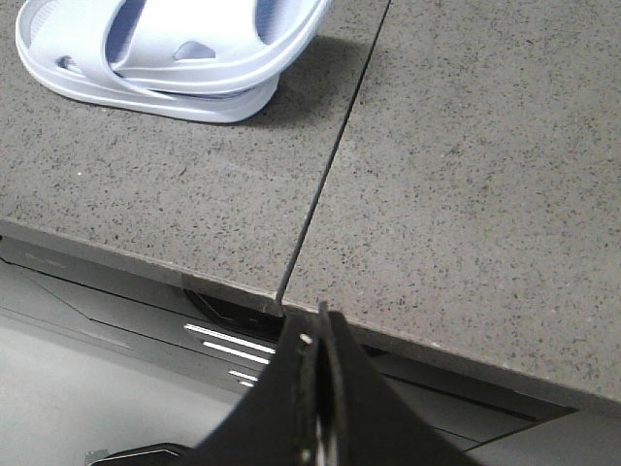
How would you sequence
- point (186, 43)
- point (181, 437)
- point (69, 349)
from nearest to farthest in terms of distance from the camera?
point (186, 43)
point (181, 437)
point (69, 349)

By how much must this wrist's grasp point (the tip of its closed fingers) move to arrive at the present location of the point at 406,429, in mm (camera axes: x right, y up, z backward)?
(11, 2, 48)

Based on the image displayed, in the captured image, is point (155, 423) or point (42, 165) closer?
point (42, 165)

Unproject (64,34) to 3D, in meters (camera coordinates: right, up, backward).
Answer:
(-0.184, 0.142, -0.366)

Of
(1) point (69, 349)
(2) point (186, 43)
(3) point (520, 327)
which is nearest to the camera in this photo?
(3) point (520, 327)

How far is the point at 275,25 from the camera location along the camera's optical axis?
12.71 inches

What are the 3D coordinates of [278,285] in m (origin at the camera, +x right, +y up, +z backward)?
(-0.018, -0.041, -0.304)

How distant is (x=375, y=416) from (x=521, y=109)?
347 millimetres

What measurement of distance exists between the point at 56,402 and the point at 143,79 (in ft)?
3.215

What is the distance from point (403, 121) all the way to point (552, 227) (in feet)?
0.421

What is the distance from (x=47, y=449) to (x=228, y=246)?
977 mm

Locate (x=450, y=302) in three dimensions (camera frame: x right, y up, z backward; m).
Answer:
(0.087, -0.049, -0.292)

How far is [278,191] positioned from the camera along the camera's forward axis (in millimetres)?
340

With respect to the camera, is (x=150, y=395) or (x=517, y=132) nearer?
(x=517, y=132)

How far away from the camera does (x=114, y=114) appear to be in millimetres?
387

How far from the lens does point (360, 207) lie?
0.330m

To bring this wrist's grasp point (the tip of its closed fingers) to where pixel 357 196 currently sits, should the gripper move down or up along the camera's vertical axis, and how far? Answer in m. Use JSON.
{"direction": "up", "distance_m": 0.049}

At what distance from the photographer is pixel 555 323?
28.1 cm

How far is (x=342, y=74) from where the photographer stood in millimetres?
394

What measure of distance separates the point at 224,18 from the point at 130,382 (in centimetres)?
97.9

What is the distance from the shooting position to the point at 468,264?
0.995 feet

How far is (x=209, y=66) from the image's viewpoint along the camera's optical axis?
321 mm

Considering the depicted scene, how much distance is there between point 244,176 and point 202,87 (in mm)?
67

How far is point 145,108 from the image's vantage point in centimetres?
37.7

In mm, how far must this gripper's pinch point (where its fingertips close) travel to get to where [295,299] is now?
183

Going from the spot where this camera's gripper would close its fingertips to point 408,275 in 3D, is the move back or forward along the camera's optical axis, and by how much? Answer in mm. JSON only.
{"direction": "forward", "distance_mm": 186}

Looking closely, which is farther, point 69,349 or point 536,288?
point 69,349
